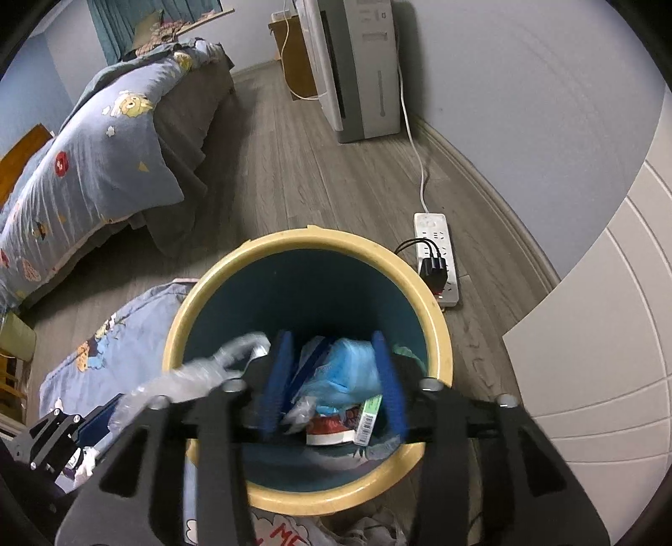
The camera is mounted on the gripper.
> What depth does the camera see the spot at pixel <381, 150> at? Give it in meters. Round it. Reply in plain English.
The camera is separated from the spot at pixel <381, 150> by 0.76 m.
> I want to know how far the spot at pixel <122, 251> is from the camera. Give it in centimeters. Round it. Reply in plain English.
The spot at pixel <122, 251> sits 74 cm from the camera.
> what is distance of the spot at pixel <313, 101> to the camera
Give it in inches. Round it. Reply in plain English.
In this image, the depth of the spot at pixel <313, 101> is roughly 44 in.
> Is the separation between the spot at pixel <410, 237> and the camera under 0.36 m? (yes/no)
no
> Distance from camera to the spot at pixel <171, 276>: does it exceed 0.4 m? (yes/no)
yes
